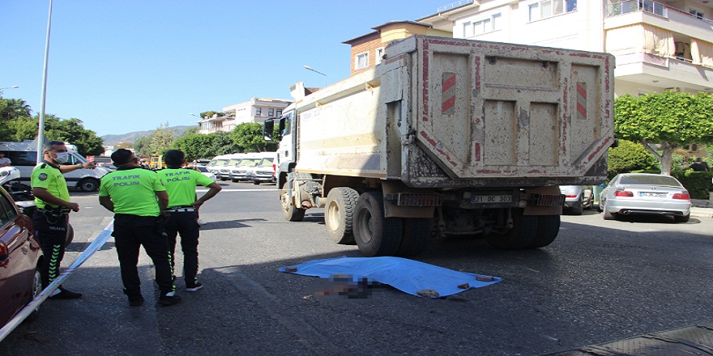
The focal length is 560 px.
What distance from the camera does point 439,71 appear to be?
22.9ft

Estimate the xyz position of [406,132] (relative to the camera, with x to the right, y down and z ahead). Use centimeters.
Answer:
(62, -57, 687)

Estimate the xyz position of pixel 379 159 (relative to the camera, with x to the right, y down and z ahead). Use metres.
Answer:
(0.32, -0.25, 7.61)

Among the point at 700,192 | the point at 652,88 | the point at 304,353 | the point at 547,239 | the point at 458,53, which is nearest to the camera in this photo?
the point at 304,353

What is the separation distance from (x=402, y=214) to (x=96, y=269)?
4088 mm

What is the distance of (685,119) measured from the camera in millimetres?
19906

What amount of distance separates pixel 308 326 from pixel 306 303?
731mm

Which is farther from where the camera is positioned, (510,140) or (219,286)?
(510,140)

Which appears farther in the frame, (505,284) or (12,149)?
(12,149)

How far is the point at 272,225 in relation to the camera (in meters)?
12.4

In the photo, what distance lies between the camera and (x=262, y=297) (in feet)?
18.7

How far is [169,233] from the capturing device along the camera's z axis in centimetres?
600

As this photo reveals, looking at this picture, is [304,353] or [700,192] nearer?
[304,353]

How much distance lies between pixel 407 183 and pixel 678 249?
5.37 metres

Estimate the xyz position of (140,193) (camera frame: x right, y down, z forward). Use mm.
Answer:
(-2054, 150, 5297)

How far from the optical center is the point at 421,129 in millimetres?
6863

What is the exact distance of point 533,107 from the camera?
7465mm

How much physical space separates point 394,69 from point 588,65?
2.81 metres

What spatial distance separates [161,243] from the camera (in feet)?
17.8

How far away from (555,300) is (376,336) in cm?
219

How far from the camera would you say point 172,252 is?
240 inches

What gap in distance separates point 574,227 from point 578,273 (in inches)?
225

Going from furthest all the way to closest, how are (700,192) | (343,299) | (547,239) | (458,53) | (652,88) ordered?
(652,88), (700,192), (547,239), (458,53), (343,299)
